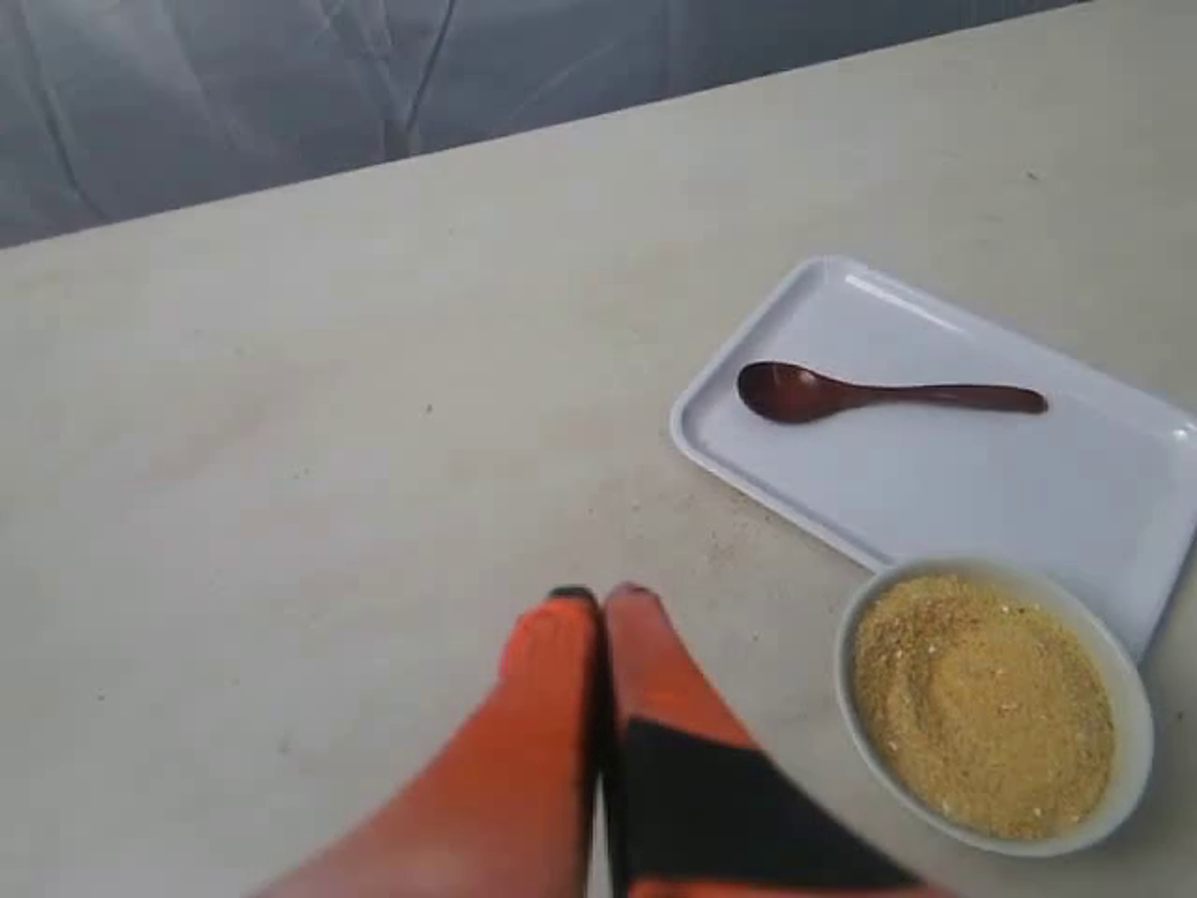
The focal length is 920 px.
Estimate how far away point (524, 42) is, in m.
0.800
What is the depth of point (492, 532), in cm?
50.0
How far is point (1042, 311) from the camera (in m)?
0.578
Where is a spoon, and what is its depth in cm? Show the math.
Pixel: (788, 393)
Edge pixels: (739, 391), (1035, 391)
Size in the image = 1035 - 739 = 296 px
True size ≈ 17.1 cm
Distance = focal length · true size / size in the image = 920 · 17.1 / 296 = 53.1 cm
